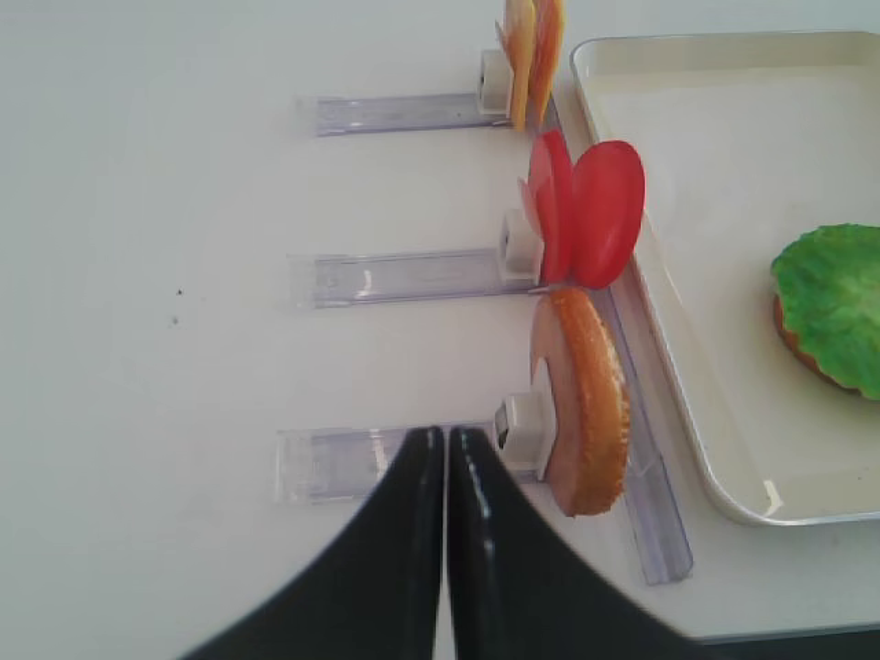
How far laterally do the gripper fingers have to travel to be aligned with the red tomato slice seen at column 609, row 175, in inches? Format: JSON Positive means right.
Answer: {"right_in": 3.4}
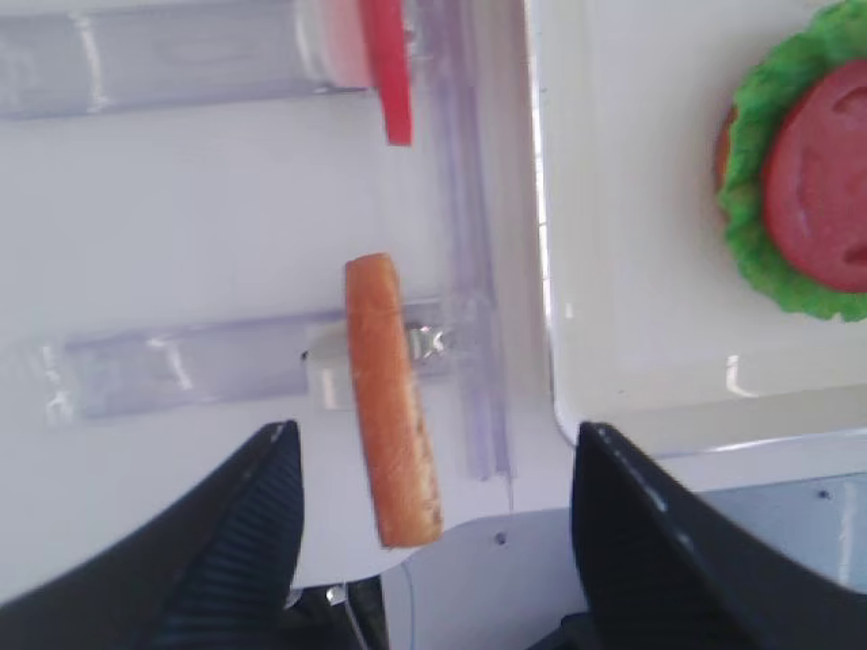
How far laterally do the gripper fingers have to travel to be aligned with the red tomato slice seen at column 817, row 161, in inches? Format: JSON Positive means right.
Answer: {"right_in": 5.3}
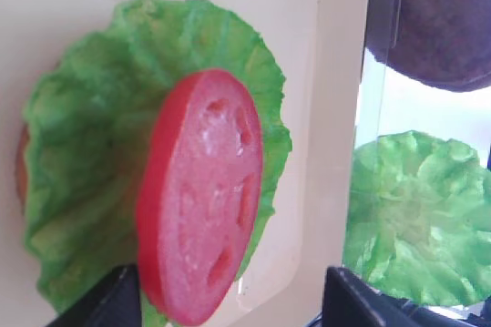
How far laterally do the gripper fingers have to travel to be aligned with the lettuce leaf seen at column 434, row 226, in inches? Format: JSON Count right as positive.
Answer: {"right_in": 5.2}
